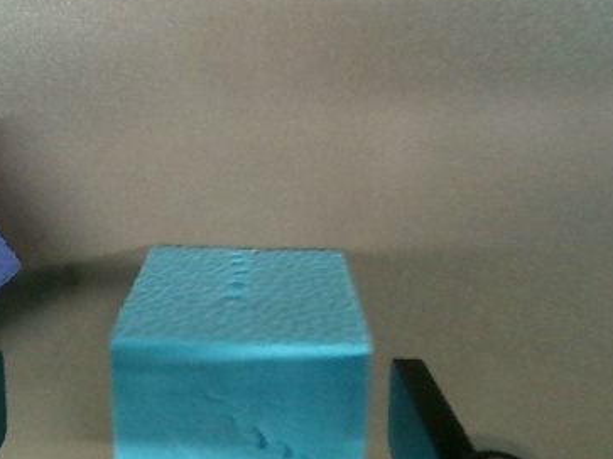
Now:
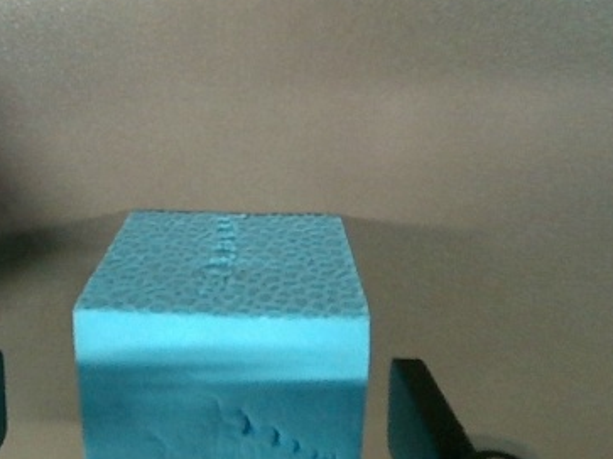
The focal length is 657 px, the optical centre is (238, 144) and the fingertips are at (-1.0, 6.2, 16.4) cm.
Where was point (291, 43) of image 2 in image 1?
[296, 84]
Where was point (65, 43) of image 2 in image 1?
[89, 91]
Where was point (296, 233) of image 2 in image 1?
[302, 267]
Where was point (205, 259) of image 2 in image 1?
[222, 291]
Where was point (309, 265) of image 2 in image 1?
[315, 297]
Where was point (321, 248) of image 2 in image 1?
[325, 282]
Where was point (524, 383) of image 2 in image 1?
[518, 396]
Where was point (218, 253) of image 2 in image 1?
[233, 286]
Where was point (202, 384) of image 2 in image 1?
[222, 405]
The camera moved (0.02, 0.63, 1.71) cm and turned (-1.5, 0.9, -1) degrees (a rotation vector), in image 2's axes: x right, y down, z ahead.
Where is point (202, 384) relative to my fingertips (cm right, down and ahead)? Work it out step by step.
Match in image 1: (222, 405)
Lens distortion: small
With the camera's turn undone = (222, 405) rotated by (1.5, -0.9, 1) degrees = (208, 385)
Disparity in x = 208 - 202 = 6 px, too small to triangulate
Depth ~ 12.8 cm
Right of the camera = (x - centre x) * depth / focal length = (202 - 238) * 12.8 / 657 = -0.7 cm
Down from the camera = (y - centre y) * depth / focal length = (384 - 144) * 12.8 / 657 = 4.7 cm
Offset = (right, down, depth) - fingertips = (-0.7, 4.7, 12.8) - (-1.0, 6.2, 16.4) = (0.3, -1.5, -3.6) cm
Between the fingers? no
